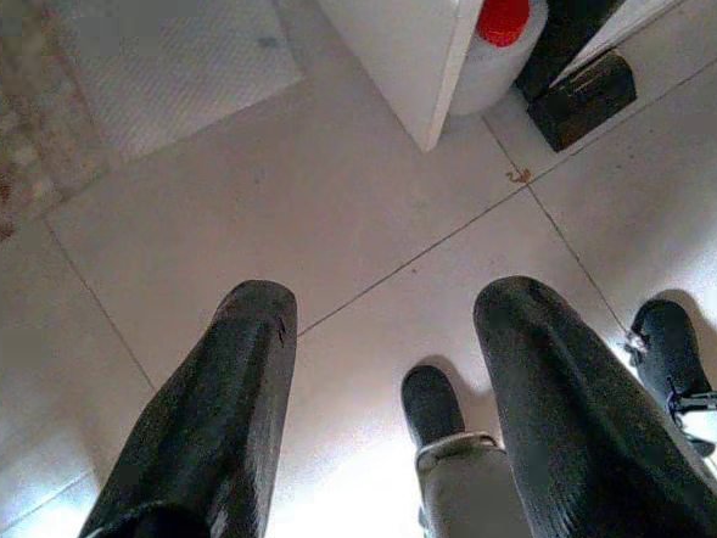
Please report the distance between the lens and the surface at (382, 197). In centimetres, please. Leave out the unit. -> 64.7
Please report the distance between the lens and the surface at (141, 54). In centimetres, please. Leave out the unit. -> 65.2
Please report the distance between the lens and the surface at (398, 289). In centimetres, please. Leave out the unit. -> 64.4
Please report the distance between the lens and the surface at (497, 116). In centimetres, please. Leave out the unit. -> 64.5
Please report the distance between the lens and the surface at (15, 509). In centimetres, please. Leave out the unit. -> 64.2
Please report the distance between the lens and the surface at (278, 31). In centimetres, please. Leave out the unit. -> 65.0
